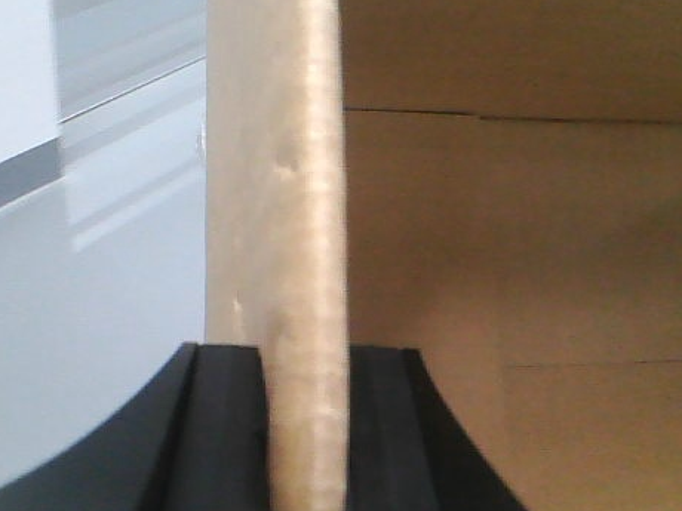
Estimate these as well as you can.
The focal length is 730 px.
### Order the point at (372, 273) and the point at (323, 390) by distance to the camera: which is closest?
the point at (323, 390)

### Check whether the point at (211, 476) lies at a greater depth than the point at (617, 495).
no

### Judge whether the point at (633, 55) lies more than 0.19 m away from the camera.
yes

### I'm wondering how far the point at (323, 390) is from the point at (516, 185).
approx. 0.301 m

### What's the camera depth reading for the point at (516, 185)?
approx. 0.374 m

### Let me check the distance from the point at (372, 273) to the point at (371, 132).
approx. 0.068 m

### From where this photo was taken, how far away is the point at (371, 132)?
approx. 0.354 m

